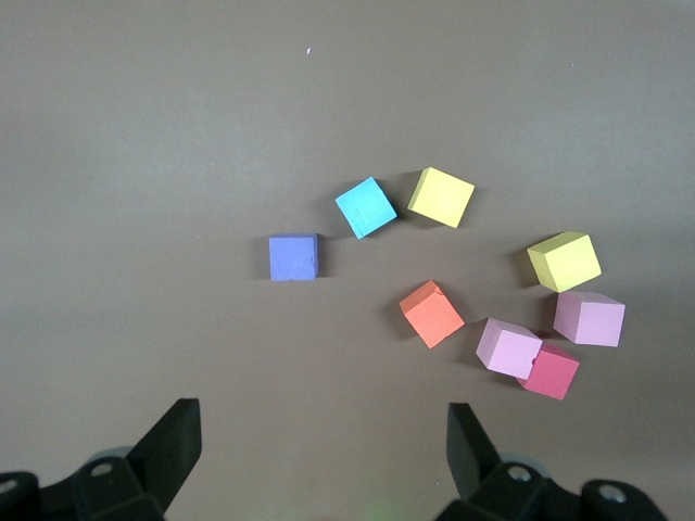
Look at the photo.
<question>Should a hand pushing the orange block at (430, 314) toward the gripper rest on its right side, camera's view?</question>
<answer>Yes</answer>
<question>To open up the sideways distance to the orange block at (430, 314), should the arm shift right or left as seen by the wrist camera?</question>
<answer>Left</answer>
